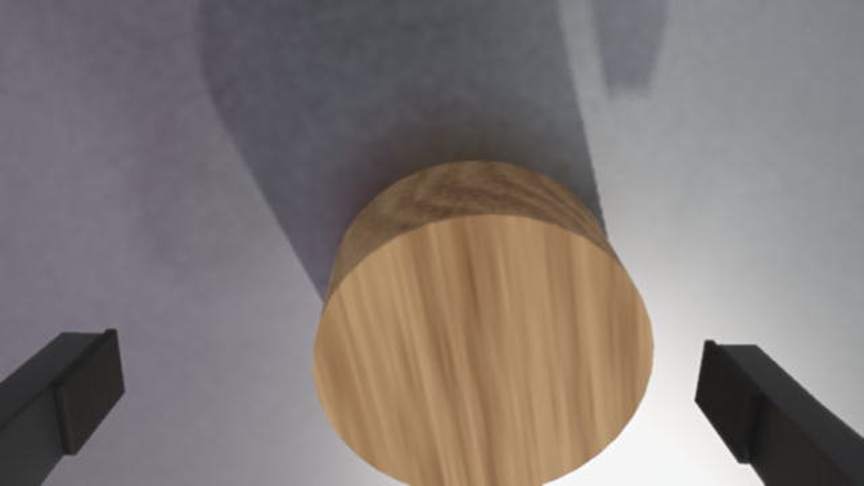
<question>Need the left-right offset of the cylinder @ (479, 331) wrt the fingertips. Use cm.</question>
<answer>Looks like 1.1 cm to the right.</answer>
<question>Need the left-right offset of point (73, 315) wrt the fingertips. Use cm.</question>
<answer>Looks like 6.7 cm to the left.</answer>
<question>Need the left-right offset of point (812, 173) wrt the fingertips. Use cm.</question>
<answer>Looks like 7.2 cm to the right.</answer>
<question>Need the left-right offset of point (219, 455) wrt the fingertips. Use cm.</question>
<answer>Looks like 4.3 cm to the left.</answer>
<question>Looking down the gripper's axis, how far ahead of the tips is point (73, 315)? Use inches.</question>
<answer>About 0.9 in.</answer>
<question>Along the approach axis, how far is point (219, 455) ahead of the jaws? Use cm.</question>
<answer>It's 2.8 cm.</answer>
